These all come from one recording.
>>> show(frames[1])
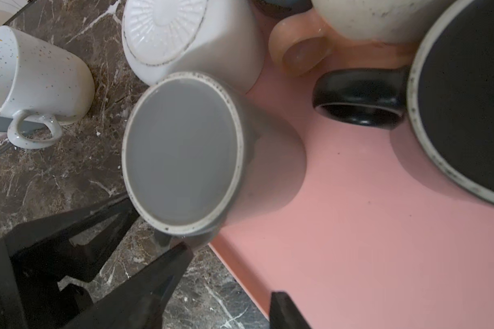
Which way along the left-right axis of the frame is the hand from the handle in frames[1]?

Left.

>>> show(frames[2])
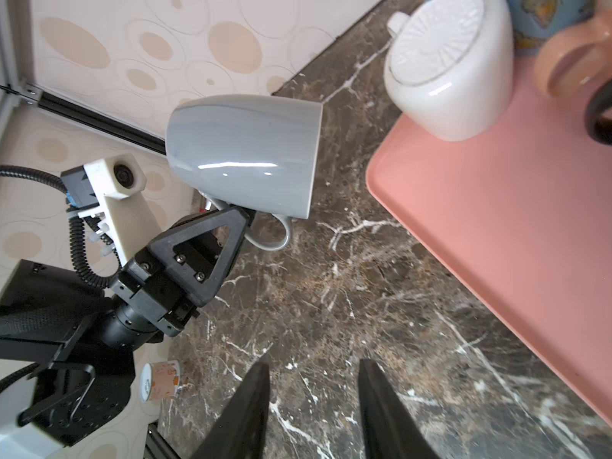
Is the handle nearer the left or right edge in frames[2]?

Right.

